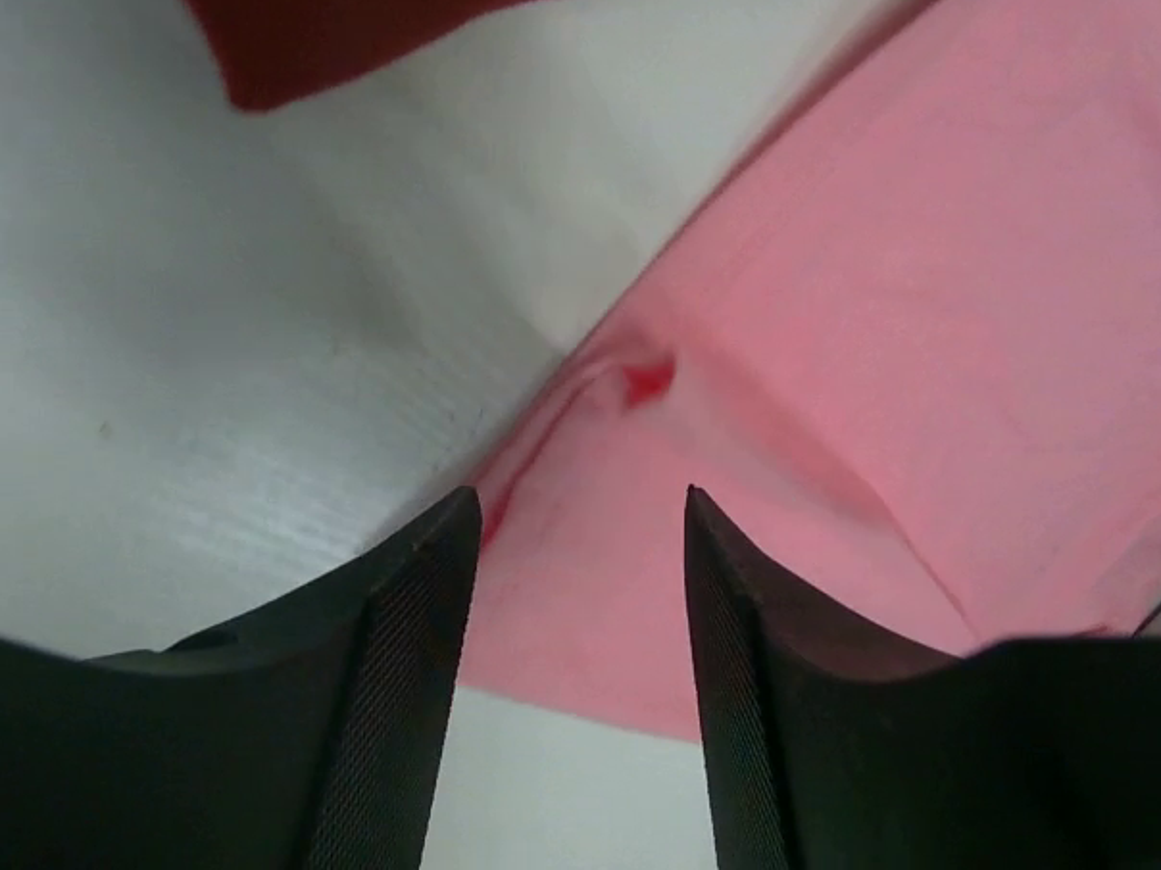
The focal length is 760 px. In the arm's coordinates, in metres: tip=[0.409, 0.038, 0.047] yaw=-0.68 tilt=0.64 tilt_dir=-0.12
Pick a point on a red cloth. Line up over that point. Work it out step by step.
Red cloth: at (296, 20)
Spot straight below the gripper: (494, 411)
Offset right in the image ≈ -0.029 m
Offset up in the image ≈ 0.084 m
Image right, in the arm's axes = (cos(yaw), sin(yaw)) = (cos(-0.68), sin(-0.68)) = (0.778, -0.629)
Image up, in the arm's axes = (-sin(yaw), cos(yaw)) = (0.629, 0.778)
Move = offset right · image right + offset up · image up = -0.029 · (0.778, -0.629) + 0.084 · (0.629, 0.778) = (0.030, 0.084) m
Goal = tip + move = (0.409, 0.038) + (0.030, 0.084) = (0.439, 0.122) m
Distance to move = √(0.030² + 0.084²) = 0.089 m
Lined up to begin with (within 0.02 m)? 0.089 ≥ 0.02, so no
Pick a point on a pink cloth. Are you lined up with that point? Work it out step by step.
Pink cloth: at (925, 350)
Spot straight below the gripper: (494, 411)
Offset right in the image ≈ 0.156 m
Offset up in the image ≈ -0.022 m, ignoring height (the point only appears above the landing spot because of the viewpoint)
Image right, in the arm's axes = (cos(yaw), sin(yaw)) = (cos(-0.68), sin(-0.68)) = (0.778, -0.629)
Image up, in the arm's axes = (-sin(yaw), cos(yaw)) = (0.629, 0.778)
Move = offset right · image right + offset up · image up = 0.156 · (0.778, -0.629) + (-0.022) · (0.629, 0.778) = (0.108, -0.115) m
Goal = tip + move = (0.409, 0.038) + (0.108, -0.115) = (0.517, -0.077) m
Distance to move = √(0.108² + (-0.115)²) = 0.158 m
Lined up (within 0.02 m)? 0.158 ≥ 0.02, so no
